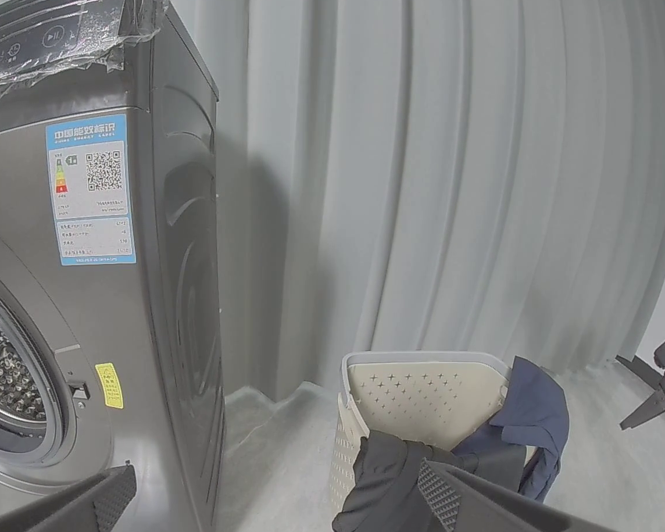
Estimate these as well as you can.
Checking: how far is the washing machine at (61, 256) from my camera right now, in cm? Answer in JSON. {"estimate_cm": 18.0}
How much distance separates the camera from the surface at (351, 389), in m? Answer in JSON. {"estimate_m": 0.602}
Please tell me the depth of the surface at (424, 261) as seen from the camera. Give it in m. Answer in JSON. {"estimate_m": 0.864}
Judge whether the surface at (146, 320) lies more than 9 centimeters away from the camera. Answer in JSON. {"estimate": true}
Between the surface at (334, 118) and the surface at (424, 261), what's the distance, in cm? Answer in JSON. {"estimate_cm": 45.5}
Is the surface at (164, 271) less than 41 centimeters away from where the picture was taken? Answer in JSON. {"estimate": true}
